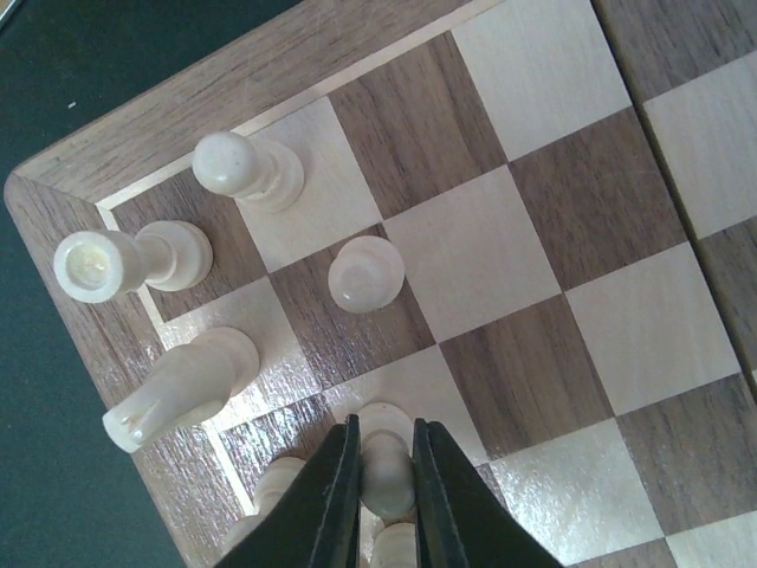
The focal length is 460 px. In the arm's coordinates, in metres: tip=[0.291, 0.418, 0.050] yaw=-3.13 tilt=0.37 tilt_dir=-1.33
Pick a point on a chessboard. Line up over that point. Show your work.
Chessboard: at (550, 154)
Going straight down, the gripper lands at: (387, 446)
Gap right in the picture ≈ 0.035 m
Gap up in the picture ≈ 0.060 m
Picture right, in the arm's axes = (cos(yaw), sin(yaw)) = (cos(-3.13), sin(-3.13)) = (-1.000, -0.012)
Picture up, in the arm's axes = (-sin(yaw), cos(yaw)) = (0.012, -1.000)
Move = gap right × picture right + gap up × picture up = 0.035 × (-1.000, -0.012) + 0.060 × (0.012, -1.000) = (-0.034, -0.060) m
New position = tip + move = (0.291, 0.418) + (-0.034, -0.060) = (0.257, 0.358) m
Distance to move = √((-0.034)² + (-0.060)²) = 0.069 m
Lined up before the move (within 0.02 m)? 0.069 ≥ 0.02, so no
